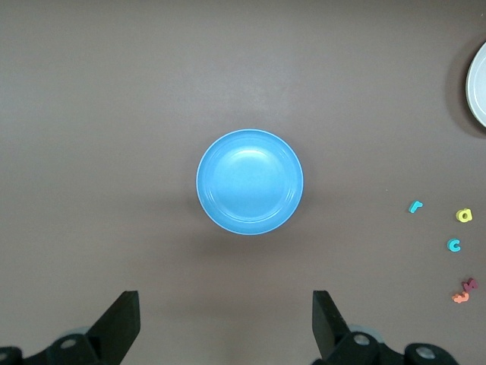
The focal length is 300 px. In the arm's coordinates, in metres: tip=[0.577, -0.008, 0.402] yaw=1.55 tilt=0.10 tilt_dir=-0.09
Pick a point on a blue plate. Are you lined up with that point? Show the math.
Blue plate: at (250, 176)
Going straight down, the gripper lands at: (241, 179)
Gap right in the image ≈ 0.018 m
Gap up in the image ≈ 0.005 m
Image right, in the arm's axes = (cos(yaw), sin(yaw)) = (cos(1.55), sin(1.55)) = (0.021, 1.000)
Image up, in the arm's axes = (-sin(yaw), cos(yaw)) = (-1.000, 0.021)
Move = gap right * image right + gap up * image up = 0.018 * (0.021, 1.000) + 0.005 * (-1.000, 0.021) = (-0.005, 0.018) m
New position = tip + move = (0.577, -0.008) + (-0.005, 0.018) = (0.572, 0.010) m
Distance to move = sqrt((-0.005)^2 + 0.018^2) = 0.019 m
Lined up (within 0.02 m)? 0.019 < 0.02, so yes
